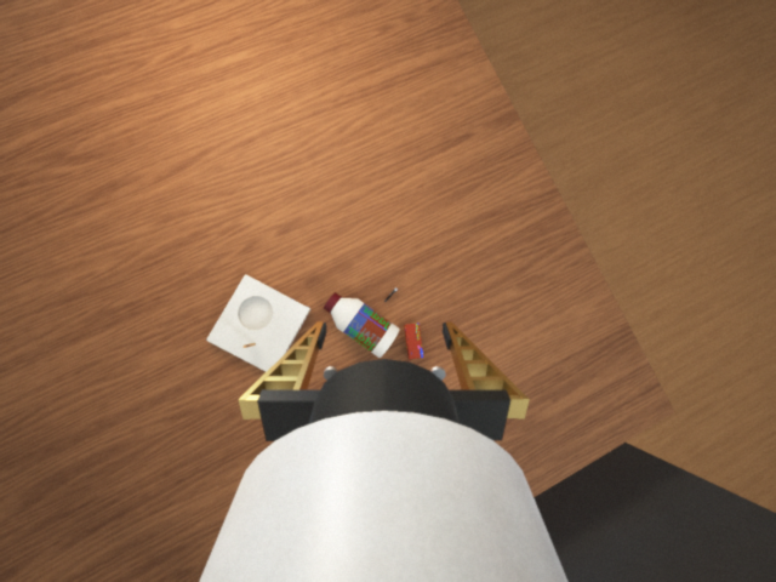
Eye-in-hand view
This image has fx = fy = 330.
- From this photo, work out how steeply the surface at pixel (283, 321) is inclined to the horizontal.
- approximately 0°
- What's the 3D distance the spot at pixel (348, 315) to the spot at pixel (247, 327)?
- approximately 0.160 m
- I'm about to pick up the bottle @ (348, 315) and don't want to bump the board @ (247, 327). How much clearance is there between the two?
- approximately 0.024 m
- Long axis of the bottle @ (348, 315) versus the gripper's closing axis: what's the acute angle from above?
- approximately 35°
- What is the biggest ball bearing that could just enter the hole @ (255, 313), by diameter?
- approximately 0.051 m
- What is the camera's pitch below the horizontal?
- approximately 83°
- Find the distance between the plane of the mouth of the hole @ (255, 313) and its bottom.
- approximately 0.009 m
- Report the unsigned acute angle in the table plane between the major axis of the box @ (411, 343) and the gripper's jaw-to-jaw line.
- approximately 83°
